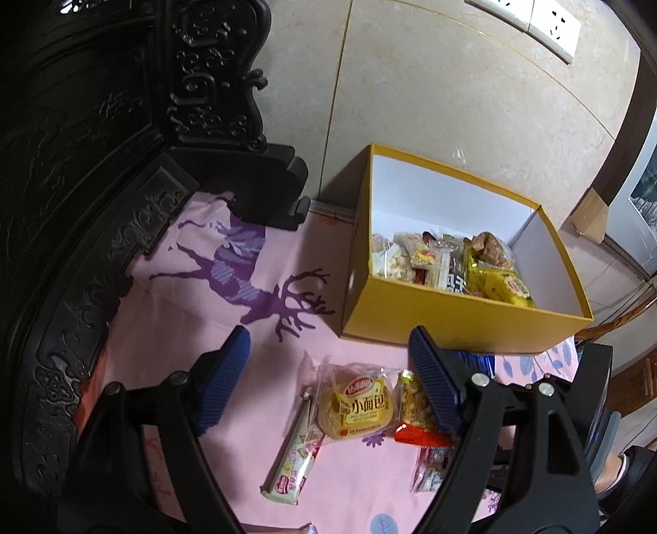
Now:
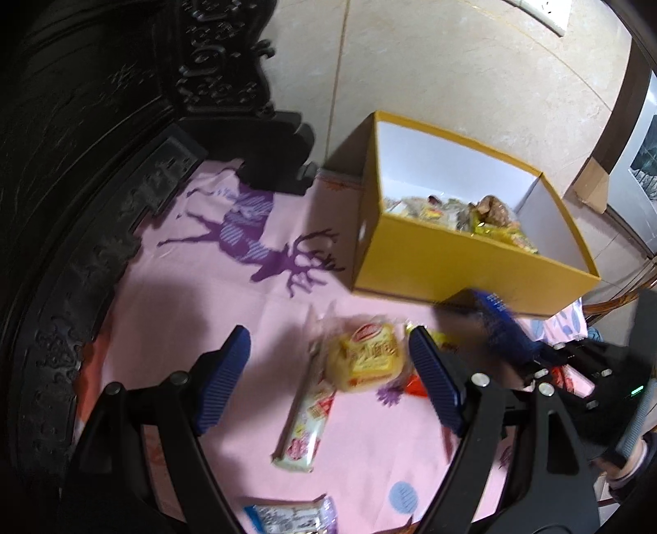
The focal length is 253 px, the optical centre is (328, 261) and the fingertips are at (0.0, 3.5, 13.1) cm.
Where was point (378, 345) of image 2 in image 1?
[369, 400]
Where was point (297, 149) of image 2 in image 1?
[289, 185]
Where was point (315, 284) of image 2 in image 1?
[304, 327]
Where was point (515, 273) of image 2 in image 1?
[506, 322]
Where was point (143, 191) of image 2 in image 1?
[134, 227]
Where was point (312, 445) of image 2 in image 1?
[299, 482]
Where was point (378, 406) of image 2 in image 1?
[362, 448]
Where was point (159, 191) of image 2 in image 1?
[150, 227]
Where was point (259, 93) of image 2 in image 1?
[250, 127]
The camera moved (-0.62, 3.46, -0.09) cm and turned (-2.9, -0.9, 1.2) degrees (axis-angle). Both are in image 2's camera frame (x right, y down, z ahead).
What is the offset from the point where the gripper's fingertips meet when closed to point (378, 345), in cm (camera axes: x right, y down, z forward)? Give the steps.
Match in image 1: (369, 400)
Lens distortion: too large to triangulate
Depth by eye ≈ 19.2 cm
Right of the camera ≈ 4.0 cm
Down from the camera ≈ 6.8 cm
Offset = (right, down, depth) − fingertips = (4.0, 6.8, 19.2) − (0.0, 3.5, 13.1) = (4.0, 3.3, 6.1) cm
Between the fingers? no
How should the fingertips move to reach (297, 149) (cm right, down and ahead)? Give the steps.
Match in image 1: (289, 185)
Lens distortion: too large to triangulate
Depth by eye ≈ 29.0 cm
Right of the camera ≈ -3.8 cm
Down from the camera ≈ -13.9 cm
Offset = (right, down, depth) − fingertips = (-3.8, -13.9, 29.0) − (0.0, 3.5, 13.1) = (-3.8, -17.4, 15.9) cm
Between the fingers? no
